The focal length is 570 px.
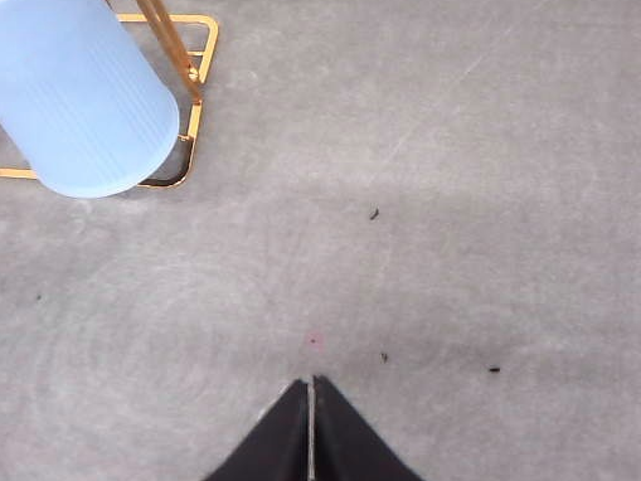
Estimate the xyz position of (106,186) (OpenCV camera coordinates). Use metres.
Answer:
(-0.108, -0.027, 0.287)

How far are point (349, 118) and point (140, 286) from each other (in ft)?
0.513

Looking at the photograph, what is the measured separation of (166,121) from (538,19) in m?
0.234

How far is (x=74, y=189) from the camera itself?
0.287 m

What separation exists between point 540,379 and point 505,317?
0.109 feet

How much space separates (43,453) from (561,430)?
0.827ft

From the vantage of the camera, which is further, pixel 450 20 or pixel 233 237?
pixel 450 20

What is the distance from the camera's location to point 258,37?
0.379 meters

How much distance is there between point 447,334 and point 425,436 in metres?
0.051

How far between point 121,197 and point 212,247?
68mm

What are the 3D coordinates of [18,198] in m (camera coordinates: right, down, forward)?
(-0.184, -0.026, 0.346)

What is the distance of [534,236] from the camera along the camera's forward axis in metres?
0.303

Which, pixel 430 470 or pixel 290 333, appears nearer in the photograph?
pixel 430 470

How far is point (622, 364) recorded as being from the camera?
0.892 feet

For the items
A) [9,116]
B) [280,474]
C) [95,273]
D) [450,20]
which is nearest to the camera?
[280,474]

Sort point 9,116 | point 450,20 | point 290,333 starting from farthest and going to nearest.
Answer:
1. point 450,20
2. point 290,333
3. point 9,116

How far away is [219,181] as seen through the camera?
33.7 centimetres

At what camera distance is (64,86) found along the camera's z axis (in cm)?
23.8

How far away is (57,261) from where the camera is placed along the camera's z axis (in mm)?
326

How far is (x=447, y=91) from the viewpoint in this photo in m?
0.345

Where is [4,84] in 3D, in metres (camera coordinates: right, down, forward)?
(-0.128, -0.063, 0.231)

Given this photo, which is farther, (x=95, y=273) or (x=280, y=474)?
(x=95, y=273)

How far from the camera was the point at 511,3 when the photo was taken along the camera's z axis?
0.367 m
